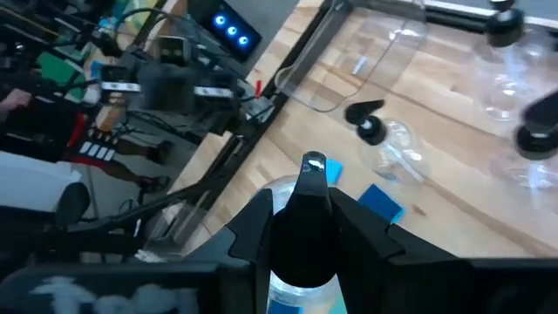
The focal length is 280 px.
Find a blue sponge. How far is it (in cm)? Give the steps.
Location: (375, 200)
Edge pixels: (364, 191), (399, 219)
Span in the image = √((399 − 364)² + (219 − 191)²) = 45 px
Real span ≈ 6.6 cm
Depth = focal length × real span / span in the image = 280 × 6.6 / 45 = 41.1 cm
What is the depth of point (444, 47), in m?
0.465
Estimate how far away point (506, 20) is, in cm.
25.8
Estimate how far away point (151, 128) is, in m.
1.672
